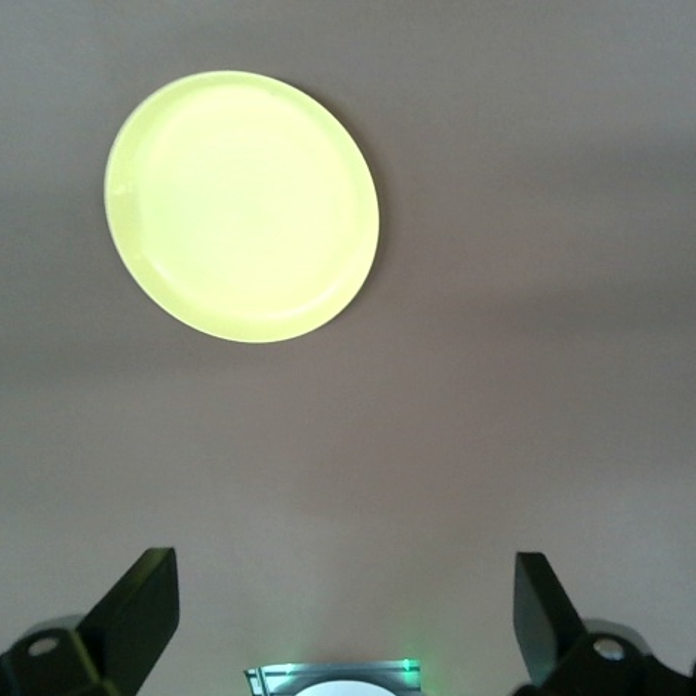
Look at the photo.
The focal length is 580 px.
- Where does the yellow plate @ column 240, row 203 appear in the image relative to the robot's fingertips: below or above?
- Above.
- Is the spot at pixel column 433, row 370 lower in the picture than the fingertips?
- No.
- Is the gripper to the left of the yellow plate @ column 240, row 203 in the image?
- No.
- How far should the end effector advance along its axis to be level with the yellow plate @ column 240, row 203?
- 0.255 m.
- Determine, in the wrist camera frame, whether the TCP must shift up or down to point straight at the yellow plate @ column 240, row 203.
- Up.
